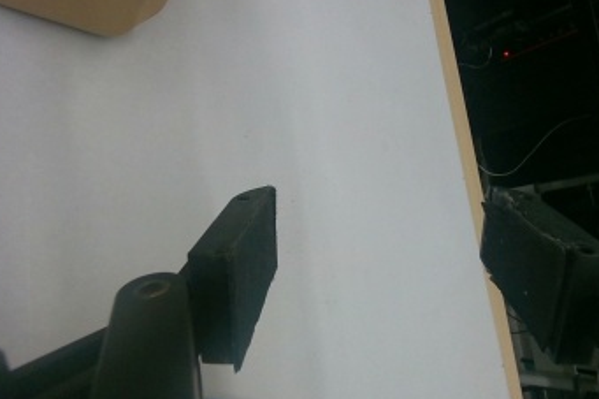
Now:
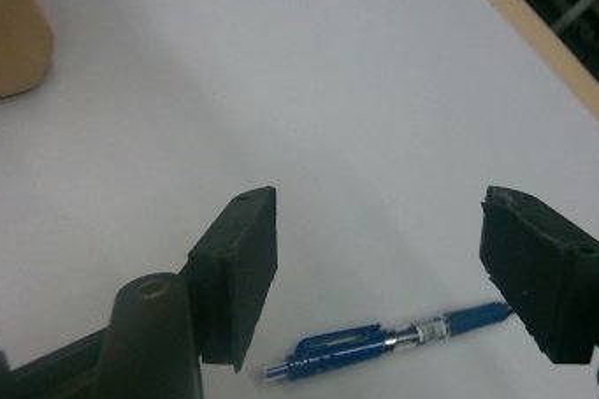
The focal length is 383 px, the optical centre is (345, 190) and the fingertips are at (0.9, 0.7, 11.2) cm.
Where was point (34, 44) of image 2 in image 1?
[146, 3]
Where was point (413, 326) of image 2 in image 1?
out of view
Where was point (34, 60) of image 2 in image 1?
[133, 18]
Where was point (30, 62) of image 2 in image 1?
[129, 18]
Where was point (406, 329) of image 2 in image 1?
out of view
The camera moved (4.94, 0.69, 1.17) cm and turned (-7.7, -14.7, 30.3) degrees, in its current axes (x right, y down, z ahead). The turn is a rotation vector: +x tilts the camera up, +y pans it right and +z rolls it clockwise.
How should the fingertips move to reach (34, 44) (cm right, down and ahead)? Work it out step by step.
In image 1: (146, 3)
Lens distortion: small
Without the rotation = (146, 3) rotated by (7.7, 14.7, -30.3) degrees = (175, 61)
Shift in x = 175 - 34 = 141 px
Pixels from centre = 175 - 345 = -170 px
Depth = (focal length × move right - pixels from centre × move ahead) / shift = (383 × 4.94 - (-170) × 1.17) / 141 = (1892.02 - (-198.9)) / 141 = 2090.92 / 141 = 14.8 cm
Right of the camera = (x - centre x) × depth / focal length = (34 - 345) × 14.8 / 383 = -12.0 cm
Down from the camera = (y - centre y) × depth / focal length = (44 - 190) × 14.8 / 383 = -5.6 cm
From the fingertips = (right, down, depth) - fingertips = (-12.0, -5.6, 14.8) - (0.9, 0.7, 11.2) = (-12.9, -6.3, 3.6) cm
Between the fingers? no
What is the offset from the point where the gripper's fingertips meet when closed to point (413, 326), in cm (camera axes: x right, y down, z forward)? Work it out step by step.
In image 1: out of view, so can't triangulate
Depth ≈ 18.8 cm
Right of the camera = (x - centre x) × depth / focal length = (413 - 345) × 18.8 / 383 = 3.3 cm
Down from the camera = (y - centre y) × depth / focal length = (326 - 190) × 18.8 / 383 = 6.7 cm
From the fingertips = (right, down, depth) - fingertips = (3.3, 6.7, 18.8) - (0.9, 0.7, 11.2) = (2.4, 6.0, 7.6) cm
Between the fingers? no
